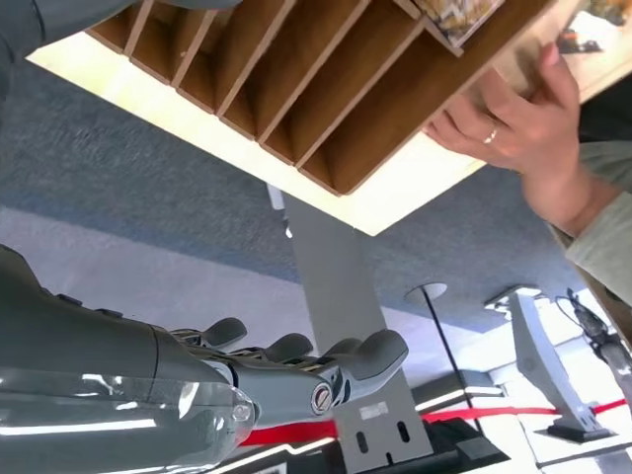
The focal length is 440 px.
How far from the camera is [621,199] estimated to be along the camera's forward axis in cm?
53.7

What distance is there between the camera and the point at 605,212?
21.19 inches

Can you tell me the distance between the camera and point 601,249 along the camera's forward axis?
1.799ft

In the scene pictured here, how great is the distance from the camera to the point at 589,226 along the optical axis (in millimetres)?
550

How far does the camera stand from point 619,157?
591 millimetres

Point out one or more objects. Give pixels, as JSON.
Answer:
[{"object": "box", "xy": [315, 99]}]

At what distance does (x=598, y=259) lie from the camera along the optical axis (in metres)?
0.554
